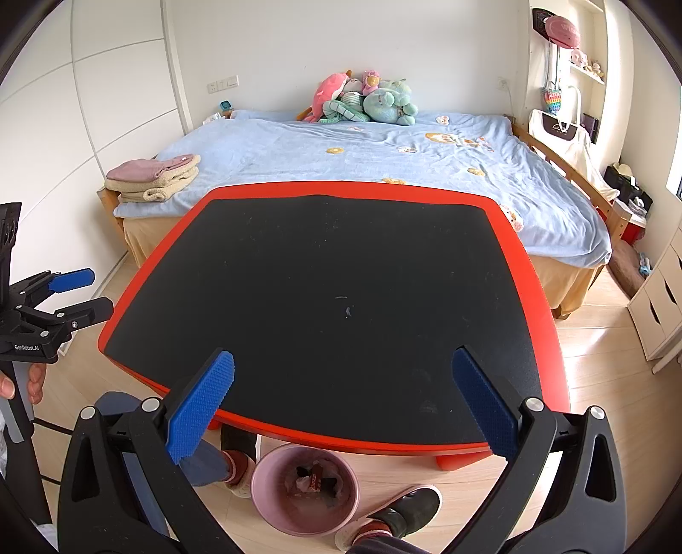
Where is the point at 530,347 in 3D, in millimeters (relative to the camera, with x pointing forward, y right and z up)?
(269, 248, -93)

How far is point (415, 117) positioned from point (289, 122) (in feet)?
2.427

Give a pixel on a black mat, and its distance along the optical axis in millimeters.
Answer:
(341, 298), 353 millimeters

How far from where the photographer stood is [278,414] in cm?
24.7

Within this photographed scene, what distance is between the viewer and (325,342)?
1.007ft

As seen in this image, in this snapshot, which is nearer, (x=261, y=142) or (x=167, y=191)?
(x=167, y=191)

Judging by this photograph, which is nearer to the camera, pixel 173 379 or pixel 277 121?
pixel 173 379

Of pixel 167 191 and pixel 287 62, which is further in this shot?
pixel 287 62

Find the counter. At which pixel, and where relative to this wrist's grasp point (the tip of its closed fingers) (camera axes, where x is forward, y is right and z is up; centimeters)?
[528,281], offset (21.5, 30.3, 2.8)

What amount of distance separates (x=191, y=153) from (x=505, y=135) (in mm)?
1598

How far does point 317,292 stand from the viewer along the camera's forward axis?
0.364m

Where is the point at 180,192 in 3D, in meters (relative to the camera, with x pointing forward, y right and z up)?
(0.739, -0.539, 0.283)

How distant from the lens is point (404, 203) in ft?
1.680

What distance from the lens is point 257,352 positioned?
0.301 meters

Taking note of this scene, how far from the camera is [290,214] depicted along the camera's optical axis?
507 mm

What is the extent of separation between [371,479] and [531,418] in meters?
0.676

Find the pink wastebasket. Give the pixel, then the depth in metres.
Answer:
(304,490), 0.484 metres

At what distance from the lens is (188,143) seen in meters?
0.981

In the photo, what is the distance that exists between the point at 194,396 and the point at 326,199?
503 millimetres

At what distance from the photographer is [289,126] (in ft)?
4.095
